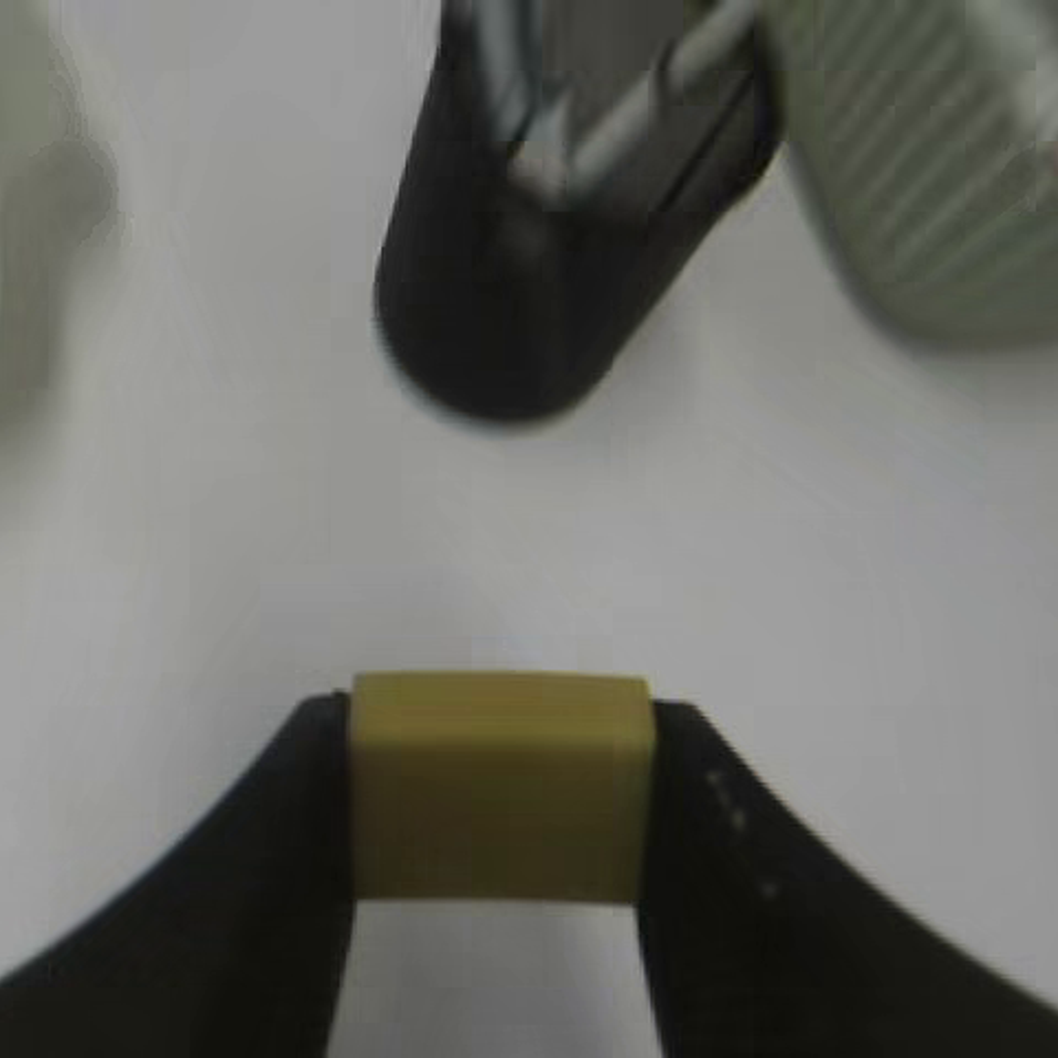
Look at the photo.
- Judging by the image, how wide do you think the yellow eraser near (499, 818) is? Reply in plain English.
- To fit around the yellow eraser near (499, 818), the fingers should spread 2.9 cm.
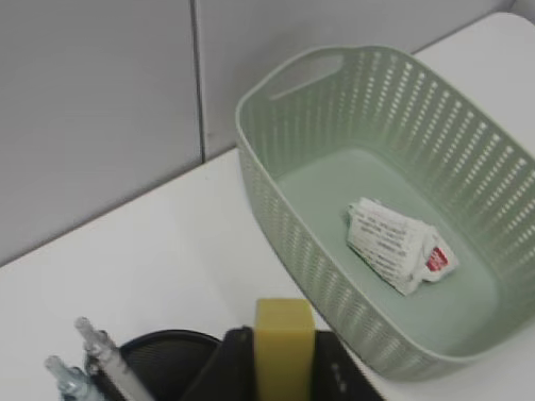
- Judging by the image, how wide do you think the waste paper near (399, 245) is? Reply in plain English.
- To fit around the waste paper near (399, 245), the fingers should spread 4.6 cm.
